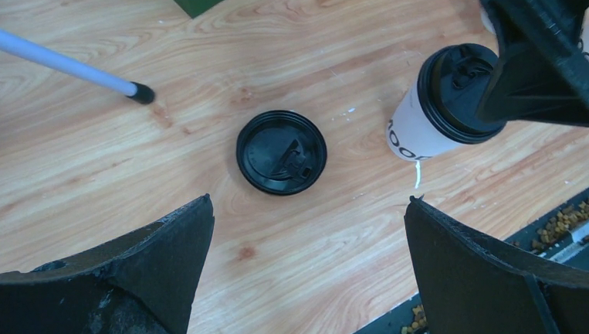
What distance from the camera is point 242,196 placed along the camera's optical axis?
1.140 feet

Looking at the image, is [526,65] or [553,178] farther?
[553,178]

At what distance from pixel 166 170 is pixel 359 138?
0.691 feet

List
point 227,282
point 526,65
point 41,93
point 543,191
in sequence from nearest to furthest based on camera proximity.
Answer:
point 526,65
point 227,282
point 41,93
point 543,191

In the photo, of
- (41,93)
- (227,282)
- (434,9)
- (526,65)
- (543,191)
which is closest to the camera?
(526,65)

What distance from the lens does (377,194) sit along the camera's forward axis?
0.365 meters

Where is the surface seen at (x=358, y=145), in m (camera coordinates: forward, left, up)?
(0.378, -0.074, 0.024)

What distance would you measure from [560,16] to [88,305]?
201mm

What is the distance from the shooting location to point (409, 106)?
0.994 ft

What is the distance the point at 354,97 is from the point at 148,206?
0.833 feet

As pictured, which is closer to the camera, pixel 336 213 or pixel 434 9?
pixel 336 213

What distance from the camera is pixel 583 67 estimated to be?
0.155 meters

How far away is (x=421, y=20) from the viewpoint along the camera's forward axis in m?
0.440

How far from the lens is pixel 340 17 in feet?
1.390

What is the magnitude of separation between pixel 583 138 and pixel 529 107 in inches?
12.91

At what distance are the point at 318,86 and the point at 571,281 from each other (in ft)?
1.154

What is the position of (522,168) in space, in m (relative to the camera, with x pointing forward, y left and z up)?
(0.397, -0.284, -0.003)

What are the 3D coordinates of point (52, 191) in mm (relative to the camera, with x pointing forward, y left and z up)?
(327, 230, -23)

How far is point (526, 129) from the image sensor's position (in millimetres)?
413

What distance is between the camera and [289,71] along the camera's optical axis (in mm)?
393

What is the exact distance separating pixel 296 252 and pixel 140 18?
0.315 m

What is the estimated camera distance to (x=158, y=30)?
387 millimetres

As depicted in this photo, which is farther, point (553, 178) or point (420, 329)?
point (553, 178)
